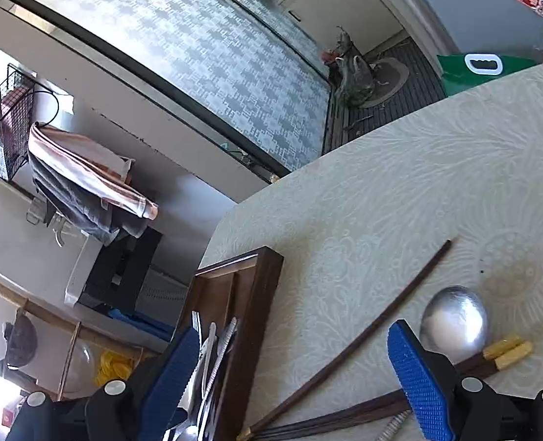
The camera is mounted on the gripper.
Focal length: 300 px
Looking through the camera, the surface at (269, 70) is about 1273 millimetres away.
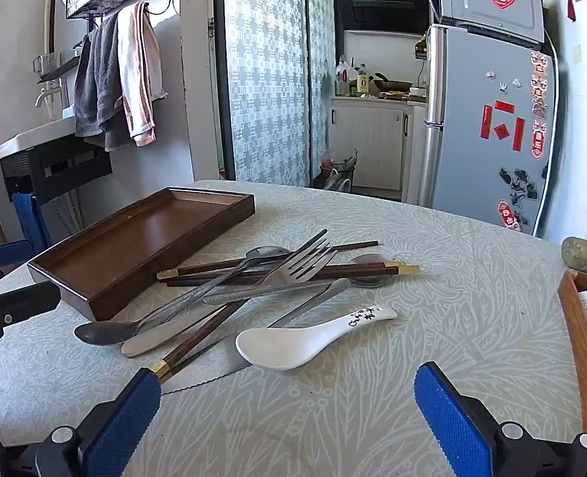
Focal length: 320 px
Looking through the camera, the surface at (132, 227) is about 407 millimetres away.
